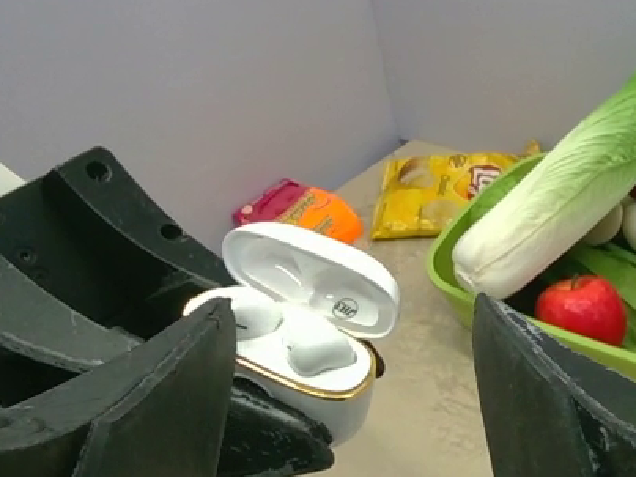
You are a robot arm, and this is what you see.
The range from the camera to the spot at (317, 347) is 15 centimeters.
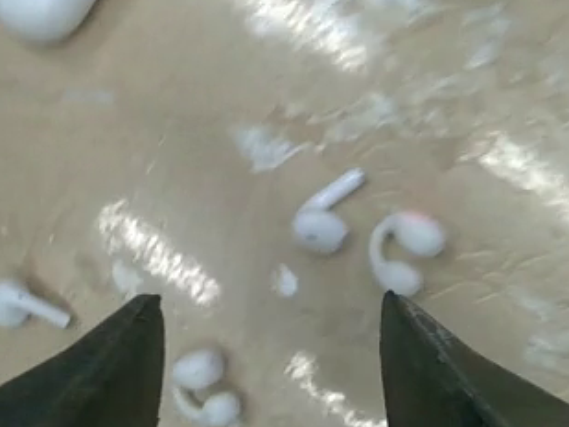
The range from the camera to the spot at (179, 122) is 26 centimeters.
